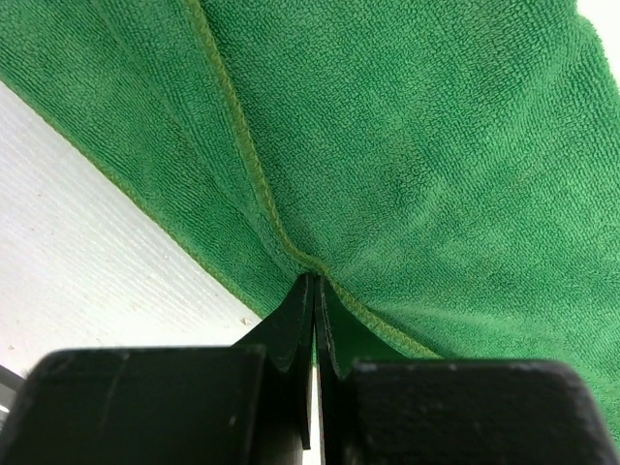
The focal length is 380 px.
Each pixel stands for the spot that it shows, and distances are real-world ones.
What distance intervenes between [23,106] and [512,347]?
0.224 m

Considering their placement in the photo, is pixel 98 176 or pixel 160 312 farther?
pixel 160 312

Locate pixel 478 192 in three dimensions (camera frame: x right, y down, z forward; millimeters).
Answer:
(63, -18, 150)

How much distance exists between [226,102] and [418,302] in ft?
0.371

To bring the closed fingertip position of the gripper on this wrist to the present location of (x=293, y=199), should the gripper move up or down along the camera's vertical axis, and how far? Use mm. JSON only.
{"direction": "up", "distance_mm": 34}

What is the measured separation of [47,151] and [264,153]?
0.253 feet

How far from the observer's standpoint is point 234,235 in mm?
158

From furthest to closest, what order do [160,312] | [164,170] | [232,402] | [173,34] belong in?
[160,312] > [164,170] > [173,34] > [232,402]

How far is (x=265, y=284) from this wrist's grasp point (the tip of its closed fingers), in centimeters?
2.7

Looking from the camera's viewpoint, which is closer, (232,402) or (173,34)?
(232,402)

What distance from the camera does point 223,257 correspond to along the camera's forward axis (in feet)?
0.525

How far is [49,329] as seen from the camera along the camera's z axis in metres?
0.174

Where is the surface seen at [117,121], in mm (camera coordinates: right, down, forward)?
(-72, -42, 135)

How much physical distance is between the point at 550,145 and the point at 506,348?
0.097m

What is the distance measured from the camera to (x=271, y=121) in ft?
0.456

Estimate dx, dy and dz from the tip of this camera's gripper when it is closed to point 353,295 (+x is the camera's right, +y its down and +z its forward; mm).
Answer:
(17, 7, 16)

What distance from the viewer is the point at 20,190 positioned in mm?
141

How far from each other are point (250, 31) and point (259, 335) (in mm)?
98

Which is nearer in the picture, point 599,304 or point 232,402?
point 232,402

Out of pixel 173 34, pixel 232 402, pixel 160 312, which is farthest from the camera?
pixel 160 312

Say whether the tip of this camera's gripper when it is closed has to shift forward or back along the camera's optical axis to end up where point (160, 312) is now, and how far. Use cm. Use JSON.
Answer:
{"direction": "forward", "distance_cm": 2.0}

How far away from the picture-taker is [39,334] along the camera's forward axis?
176 mm

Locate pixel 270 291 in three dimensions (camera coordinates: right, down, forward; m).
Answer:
(-0.021, 0.023, 0.167)

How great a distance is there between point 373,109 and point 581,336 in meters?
0.146

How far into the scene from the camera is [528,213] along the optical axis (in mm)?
155

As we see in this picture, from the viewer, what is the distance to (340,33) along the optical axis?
0.409 ft

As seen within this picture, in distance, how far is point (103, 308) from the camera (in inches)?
6.65
